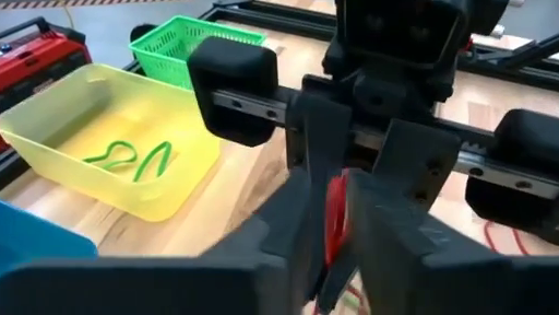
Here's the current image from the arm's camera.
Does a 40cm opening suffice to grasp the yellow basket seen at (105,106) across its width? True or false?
true

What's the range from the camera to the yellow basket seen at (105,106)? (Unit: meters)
0.431m

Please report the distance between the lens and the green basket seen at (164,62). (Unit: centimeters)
45.0cm

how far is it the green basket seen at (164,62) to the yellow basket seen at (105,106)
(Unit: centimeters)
8.9cm

